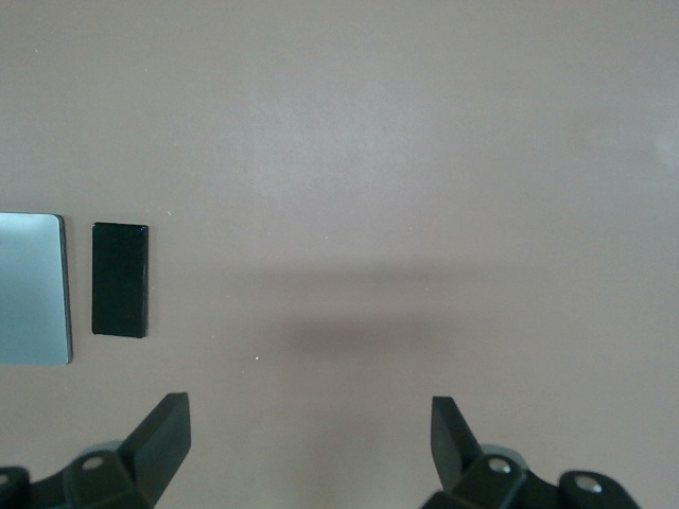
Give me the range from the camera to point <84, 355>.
583 mm
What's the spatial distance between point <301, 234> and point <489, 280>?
269 mm
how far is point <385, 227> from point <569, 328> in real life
303 mm
